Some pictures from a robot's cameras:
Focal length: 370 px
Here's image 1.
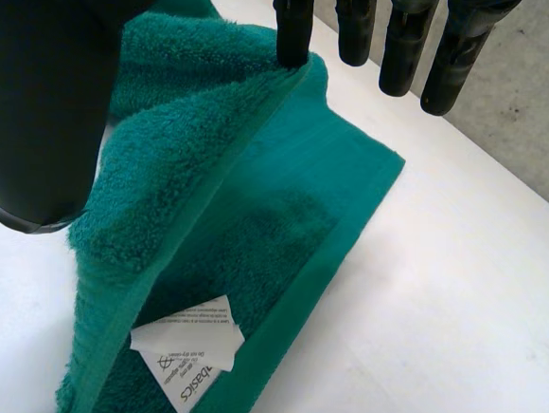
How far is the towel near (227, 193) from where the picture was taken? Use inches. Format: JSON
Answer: {"result_in": 10}
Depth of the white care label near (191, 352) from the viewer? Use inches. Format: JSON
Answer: {"result_in": 7}
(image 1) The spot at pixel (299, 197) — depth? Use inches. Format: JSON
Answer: {"result_in": 11}
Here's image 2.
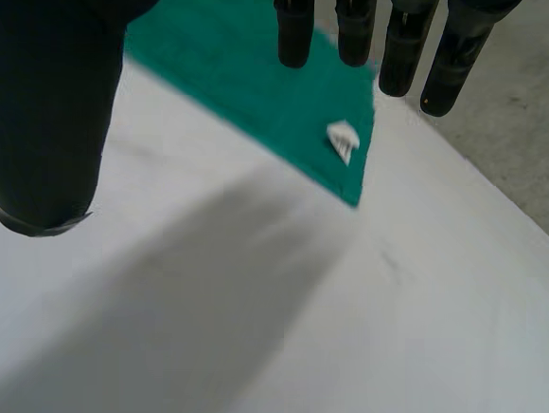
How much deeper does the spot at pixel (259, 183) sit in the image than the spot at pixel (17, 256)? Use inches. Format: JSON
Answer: {"result_in": 5}
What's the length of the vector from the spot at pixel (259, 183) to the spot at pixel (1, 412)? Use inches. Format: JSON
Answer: {"result_in": 8}
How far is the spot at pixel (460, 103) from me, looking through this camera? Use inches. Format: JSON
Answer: {"result_in": 23}
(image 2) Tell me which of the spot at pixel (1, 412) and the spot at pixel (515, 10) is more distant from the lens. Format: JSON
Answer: {"result": "spot at pixel (515, 10)"}
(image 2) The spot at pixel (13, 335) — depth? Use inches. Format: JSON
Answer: {"result_in": 6}
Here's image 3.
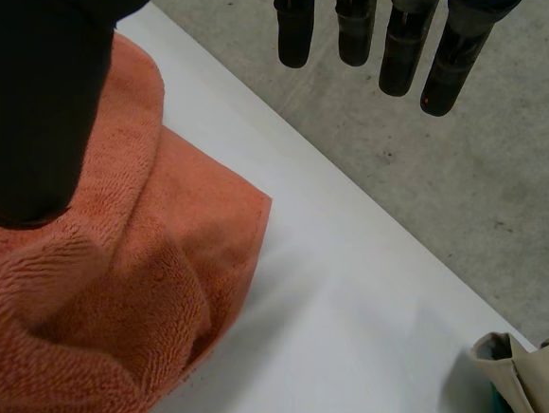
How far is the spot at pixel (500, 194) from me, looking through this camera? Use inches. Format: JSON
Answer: {"result_in": 22}
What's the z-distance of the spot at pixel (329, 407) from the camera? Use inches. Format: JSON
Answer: {"result_in": 9}
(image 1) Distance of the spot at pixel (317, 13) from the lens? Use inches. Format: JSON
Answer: {"result_in": 30}
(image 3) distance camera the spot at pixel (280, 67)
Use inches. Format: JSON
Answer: {"result_in": 27}
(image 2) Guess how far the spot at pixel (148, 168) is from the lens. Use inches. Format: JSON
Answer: {"result_in": 9}
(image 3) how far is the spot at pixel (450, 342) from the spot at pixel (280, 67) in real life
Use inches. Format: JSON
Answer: {"result_in": 21}
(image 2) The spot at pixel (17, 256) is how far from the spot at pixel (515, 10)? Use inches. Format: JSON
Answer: {"result_in": 25}
